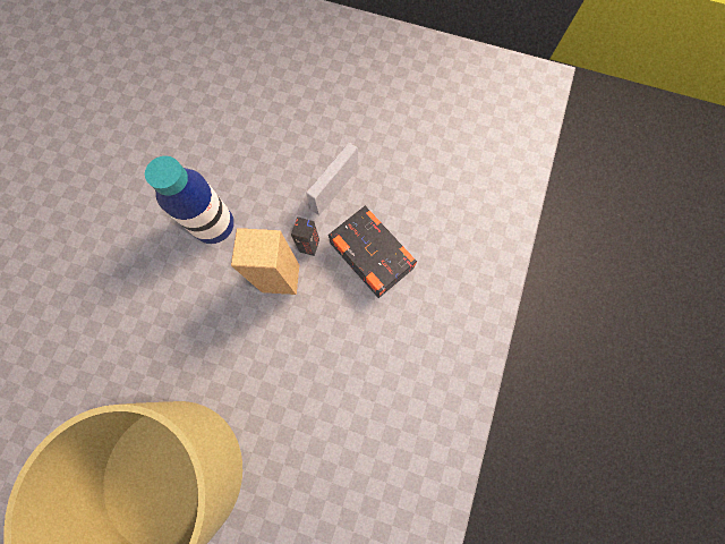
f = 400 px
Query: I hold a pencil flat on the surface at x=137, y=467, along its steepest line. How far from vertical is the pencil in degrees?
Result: 90 degrees.
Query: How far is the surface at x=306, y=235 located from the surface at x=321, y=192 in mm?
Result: 54 mm.
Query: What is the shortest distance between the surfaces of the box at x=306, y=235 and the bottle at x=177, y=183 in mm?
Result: 79 mm.
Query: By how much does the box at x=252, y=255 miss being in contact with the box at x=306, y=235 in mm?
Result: 14 mm.
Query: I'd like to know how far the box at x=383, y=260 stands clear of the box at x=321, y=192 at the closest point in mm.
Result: 33 mm.
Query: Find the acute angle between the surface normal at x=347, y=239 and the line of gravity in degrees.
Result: 0 degrees.
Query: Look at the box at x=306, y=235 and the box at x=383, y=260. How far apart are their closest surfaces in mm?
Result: 12 mm.
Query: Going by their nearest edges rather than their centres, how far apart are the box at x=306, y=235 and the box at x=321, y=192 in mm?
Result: 27 mm.
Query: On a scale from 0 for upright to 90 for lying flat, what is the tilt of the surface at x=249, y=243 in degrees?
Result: 90 degrees.
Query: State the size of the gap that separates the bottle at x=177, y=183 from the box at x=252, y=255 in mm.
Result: 53 mm.
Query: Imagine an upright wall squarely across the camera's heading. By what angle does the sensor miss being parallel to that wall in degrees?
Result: 75 degrees.
